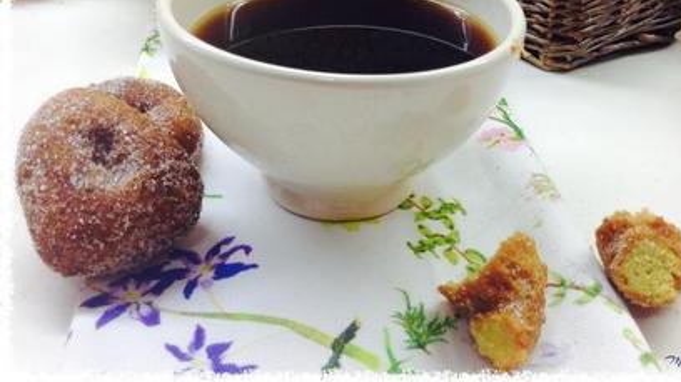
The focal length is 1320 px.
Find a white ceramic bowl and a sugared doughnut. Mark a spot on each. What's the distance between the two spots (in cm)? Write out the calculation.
White ceramic bowl: pixel (337, 112), depth ≈ 45.4 cm
Sugared doughnut: pixel (102, 184), depth ≈ 46.5 cm
Offset across the image ≈ 8.7 cm
Depth offset = 46.5 − 45.4 = 1.1 cm
Straight-line distance = √(offset across the image² + depth offset²) = √(8.7² + 1.1²) = 8.8 cm
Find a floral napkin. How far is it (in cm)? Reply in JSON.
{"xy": [356, 274], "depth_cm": 47.8}
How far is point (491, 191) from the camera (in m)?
0.526
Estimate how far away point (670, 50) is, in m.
0.713
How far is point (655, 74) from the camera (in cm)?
68.2
